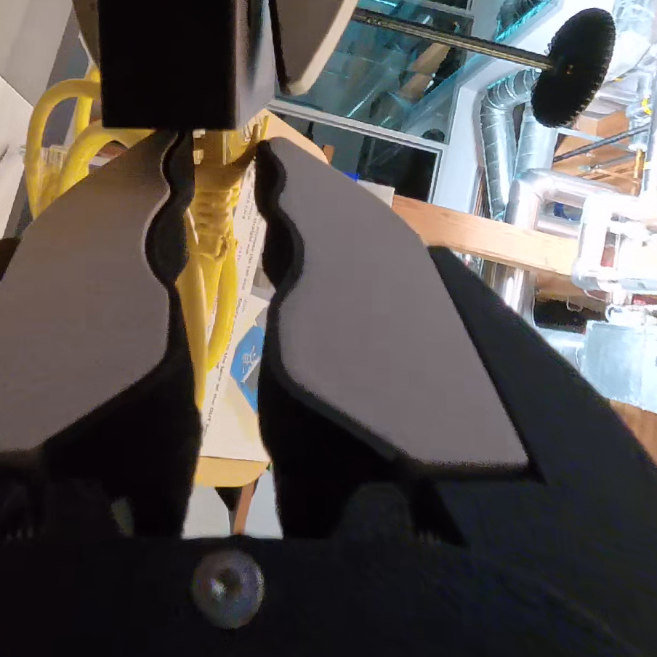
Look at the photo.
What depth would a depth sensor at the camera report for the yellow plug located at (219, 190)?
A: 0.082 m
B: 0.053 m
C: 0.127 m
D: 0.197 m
C
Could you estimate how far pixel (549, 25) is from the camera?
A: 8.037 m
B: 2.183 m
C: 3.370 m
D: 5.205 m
C
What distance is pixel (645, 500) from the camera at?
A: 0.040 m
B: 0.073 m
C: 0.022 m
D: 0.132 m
B
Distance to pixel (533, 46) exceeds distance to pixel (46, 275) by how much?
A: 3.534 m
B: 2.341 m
A
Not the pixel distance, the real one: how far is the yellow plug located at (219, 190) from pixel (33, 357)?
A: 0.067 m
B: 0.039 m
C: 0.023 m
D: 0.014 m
A
